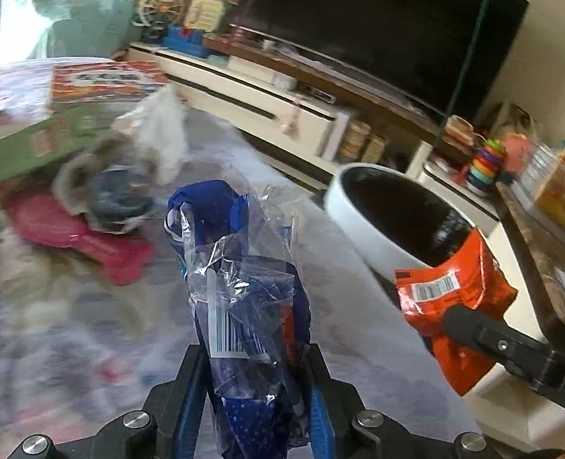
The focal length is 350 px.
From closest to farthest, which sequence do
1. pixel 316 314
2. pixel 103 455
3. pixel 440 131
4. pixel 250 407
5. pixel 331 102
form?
pixel 103 455
pixel 250 407
pixel 316 314
pixel 440 131
pixel 331 102

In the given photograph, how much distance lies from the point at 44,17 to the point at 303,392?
5.719 feet

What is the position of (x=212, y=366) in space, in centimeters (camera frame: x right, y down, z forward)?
(-1.9, 3.8, 8.9)

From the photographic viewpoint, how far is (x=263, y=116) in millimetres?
1398

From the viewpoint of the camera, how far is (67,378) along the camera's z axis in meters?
0.124

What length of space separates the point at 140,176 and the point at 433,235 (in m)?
0.345

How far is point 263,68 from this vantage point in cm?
135.4

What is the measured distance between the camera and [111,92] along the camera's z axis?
0.323 meters

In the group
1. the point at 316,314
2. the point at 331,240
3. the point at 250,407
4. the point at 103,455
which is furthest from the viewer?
the point at 331,240

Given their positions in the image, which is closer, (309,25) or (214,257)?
(214,257)

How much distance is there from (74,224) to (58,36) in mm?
1520

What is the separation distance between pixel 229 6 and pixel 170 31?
0.316 m

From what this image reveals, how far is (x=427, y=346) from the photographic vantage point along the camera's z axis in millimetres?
218

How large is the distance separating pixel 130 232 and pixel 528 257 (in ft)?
2.557

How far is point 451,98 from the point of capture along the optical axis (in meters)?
1.206

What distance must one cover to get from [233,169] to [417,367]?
226mm

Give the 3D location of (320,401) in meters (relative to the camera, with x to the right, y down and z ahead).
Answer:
(0.011, 0.044, 0.082)

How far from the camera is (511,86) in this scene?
1.224m

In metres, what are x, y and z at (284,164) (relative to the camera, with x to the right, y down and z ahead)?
(0.011, -0.276, 1.452)

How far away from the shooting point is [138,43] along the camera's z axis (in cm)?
148.1

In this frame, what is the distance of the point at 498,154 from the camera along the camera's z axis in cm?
113.2

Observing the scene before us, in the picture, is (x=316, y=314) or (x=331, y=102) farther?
(x=331, y=102)

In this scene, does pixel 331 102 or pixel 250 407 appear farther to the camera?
pixel 331 102
